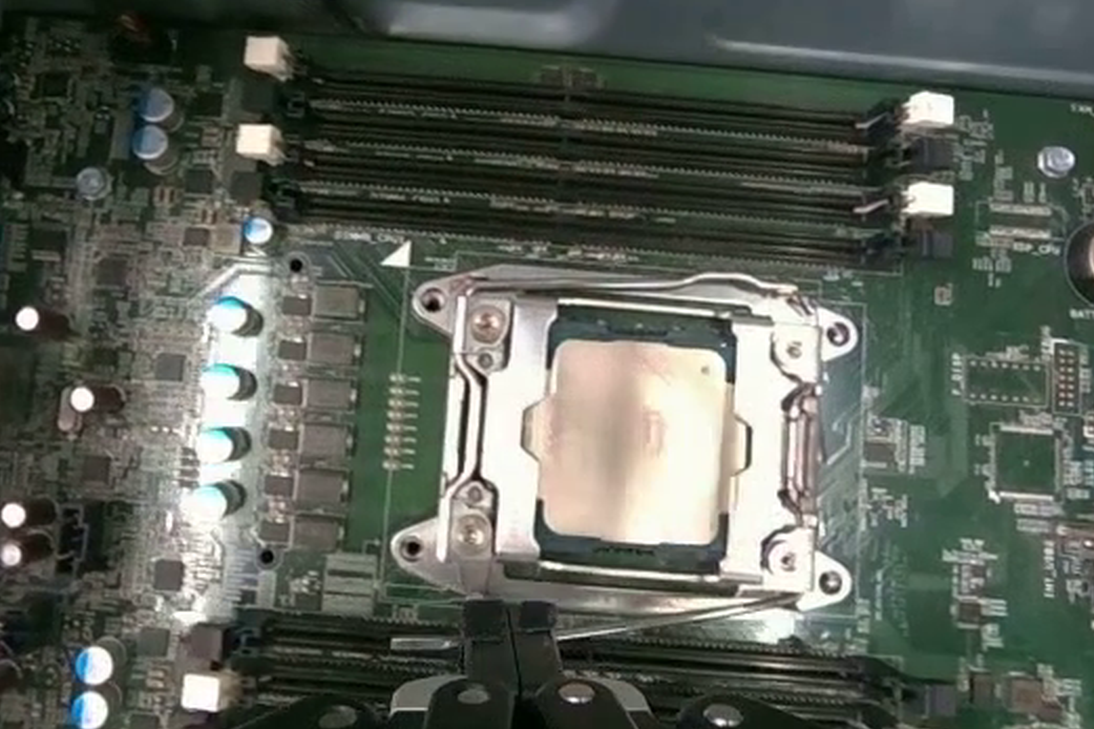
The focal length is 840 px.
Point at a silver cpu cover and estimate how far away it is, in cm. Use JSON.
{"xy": [641, 444], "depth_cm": 18.1}
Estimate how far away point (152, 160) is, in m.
0.193
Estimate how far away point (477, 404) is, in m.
0.185
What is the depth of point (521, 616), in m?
0.146
